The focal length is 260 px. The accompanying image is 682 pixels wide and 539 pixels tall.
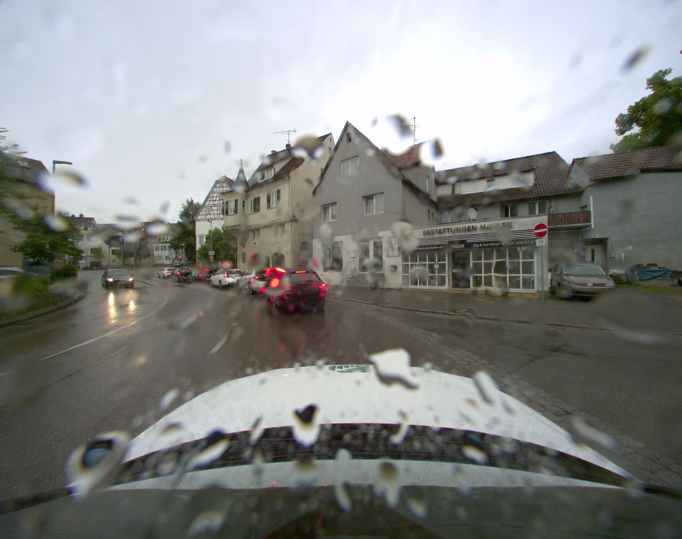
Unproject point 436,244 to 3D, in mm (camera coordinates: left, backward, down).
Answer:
(-4989, -14029, -1274)

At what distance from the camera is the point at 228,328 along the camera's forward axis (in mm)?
6516

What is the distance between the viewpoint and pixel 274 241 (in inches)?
935

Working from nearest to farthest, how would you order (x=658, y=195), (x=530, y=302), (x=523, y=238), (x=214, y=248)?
1. (x=530, y=302)
2. (x=523, y=238)
3. (x=658, y=195)
4. (x=214, y=248)

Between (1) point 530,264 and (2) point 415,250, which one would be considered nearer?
(1) point 530,264

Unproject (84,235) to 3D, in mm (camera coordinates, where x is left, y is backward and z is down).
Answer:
(15154, -14787, -1827)

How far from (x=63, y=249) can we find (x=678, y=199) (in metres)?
35.0

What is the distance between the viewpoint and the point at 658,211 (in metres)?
16.5

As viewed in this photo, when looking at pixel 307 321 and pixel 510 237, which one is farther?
pixel 510 237

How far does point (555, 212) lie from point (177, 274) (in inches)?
1446

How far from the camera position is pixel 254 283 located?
1425 cm

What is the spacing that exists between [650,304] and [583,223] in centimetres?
1088

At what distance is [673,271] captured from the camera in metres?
15.8

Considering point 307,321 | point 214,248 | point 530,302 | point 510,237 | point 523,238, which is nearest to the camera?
point 307,321

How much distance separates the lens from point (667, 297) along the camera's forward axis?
37.0 ft

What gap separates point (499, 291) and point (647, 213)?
1397cm

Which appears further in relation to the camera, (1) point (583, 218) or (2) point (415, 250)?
(1) point (583, 218)

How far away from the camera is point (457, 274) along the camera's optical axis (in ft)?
54.7

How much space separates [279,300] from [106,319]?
584 centimetres

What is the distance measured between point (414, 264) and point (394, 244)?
68.6 inches

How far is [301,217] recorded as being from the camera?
22.8 m

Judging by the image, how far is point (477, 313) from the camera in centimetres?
797

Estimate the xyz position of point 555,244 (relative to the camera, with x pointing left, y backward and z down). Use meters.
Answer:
(-16.41, -19.93, -1.78)
